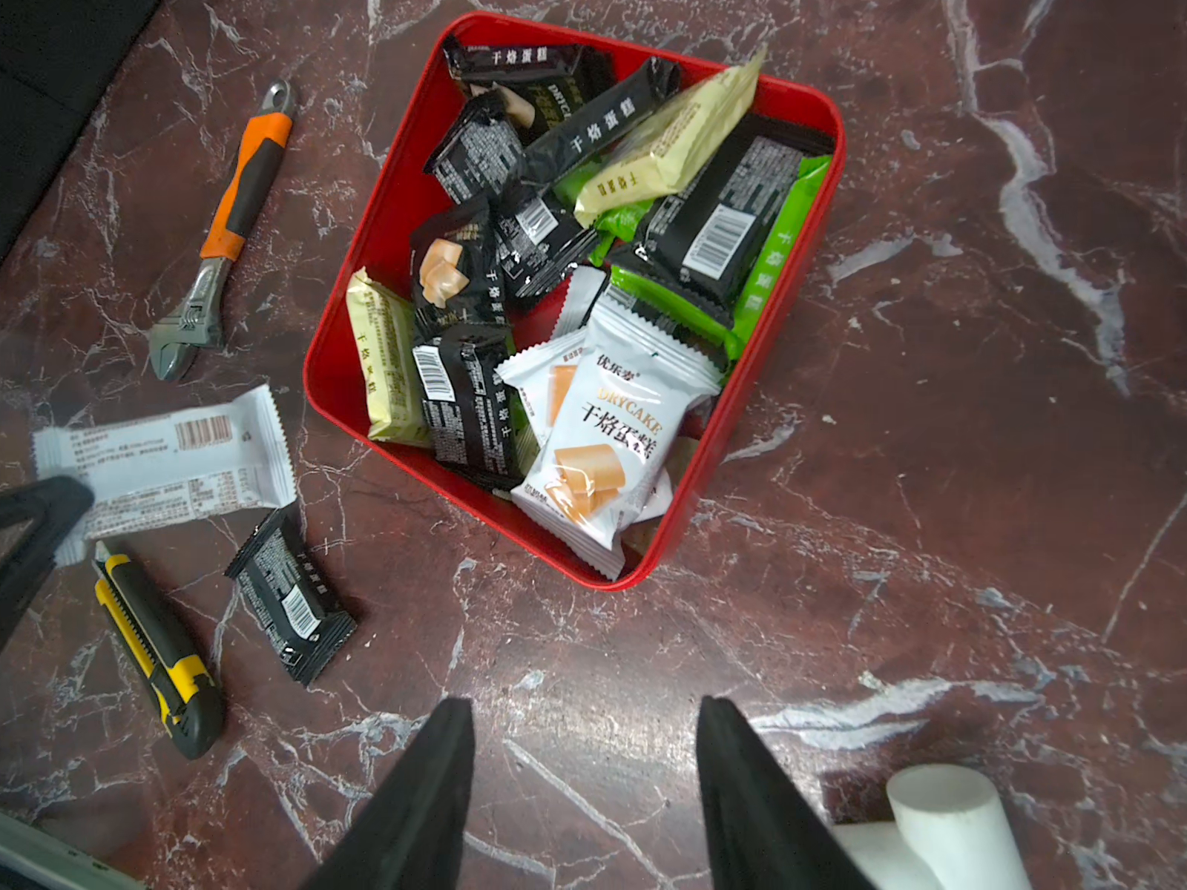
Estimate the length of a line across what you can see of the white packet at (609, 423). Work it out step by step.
True size: about 8.6 cm
Edges: (546, 527), (665, 333)
Apparent size = sqrt((665 - 546)^2 + (527 - 333)^2) = 228 px
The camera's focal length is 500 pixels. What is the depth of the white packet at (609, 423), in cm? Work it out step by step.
Depth = focal length * true size / apparent size = 500 * 8.6 / 228 = 18.9 cm
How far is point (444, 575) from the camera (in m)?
0.27
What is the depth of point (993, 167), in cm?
20.3
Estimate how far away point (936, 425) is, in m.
0.20
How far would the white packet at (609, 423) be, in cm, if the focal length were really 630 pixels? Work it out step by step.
Depth = focal length * true size / apparent size = 630 * 8.6 / 228 = 23.8 cm
